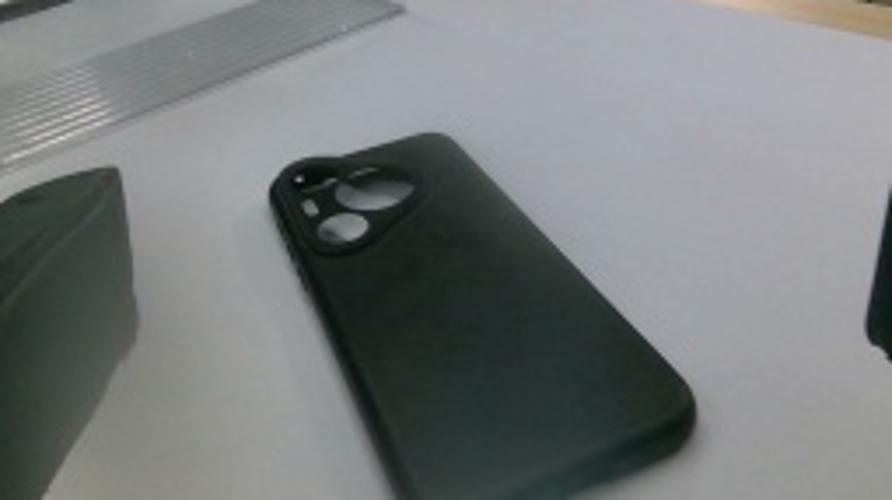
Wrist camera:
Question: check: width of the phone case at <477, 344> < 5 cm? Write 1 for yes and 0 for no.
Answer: 0

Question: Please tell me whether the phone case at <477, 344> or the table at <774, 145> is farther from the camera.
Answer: the table

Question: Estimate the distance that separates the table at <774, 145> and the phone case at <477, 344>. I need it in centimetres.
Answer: ~16.3 cm

